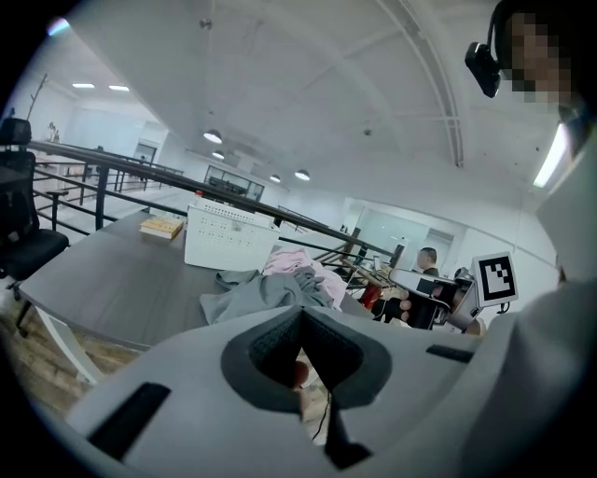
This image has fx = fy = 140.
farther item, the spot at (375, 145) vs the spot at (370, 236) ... spot at (370, 236)
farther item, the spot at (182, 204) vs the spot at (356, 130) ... spot at (182, 204)
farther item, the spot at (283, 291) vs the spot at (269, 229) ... spot at (269, 229)
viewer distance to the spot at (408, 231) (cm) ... 422
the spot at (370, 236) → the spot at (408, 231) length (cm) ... 137
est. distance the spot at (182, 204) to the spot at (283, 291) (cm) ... 771
